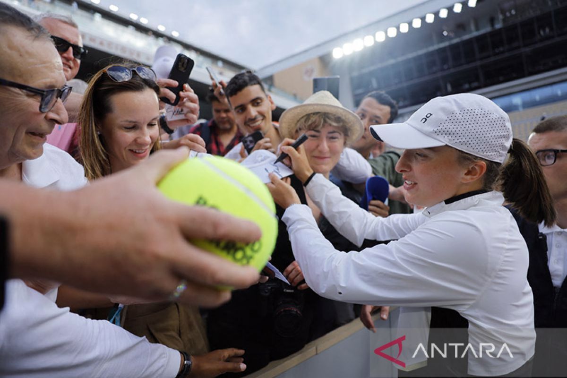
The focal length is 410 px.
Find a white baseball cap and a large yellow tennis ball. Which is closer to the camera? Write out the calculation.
White baseball cap: pixel (453, 127), depth ≈ 84.6 cm
Large yellow tennis ball: pixel (227, 199), depth ≈ 46.1 cm
Depths: 46.1 < 84.6
Answer: large yellow tennis ball
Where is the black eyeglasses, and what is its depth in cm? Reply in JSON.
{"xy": [127, 73], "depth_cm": 98.5}
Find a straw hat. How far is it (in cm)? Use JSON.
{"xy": [320, 107], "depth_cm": 125.1}
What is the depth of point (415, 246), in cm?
79.4
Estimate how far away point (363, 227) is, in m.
1.081
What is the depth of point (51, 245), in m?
0.405
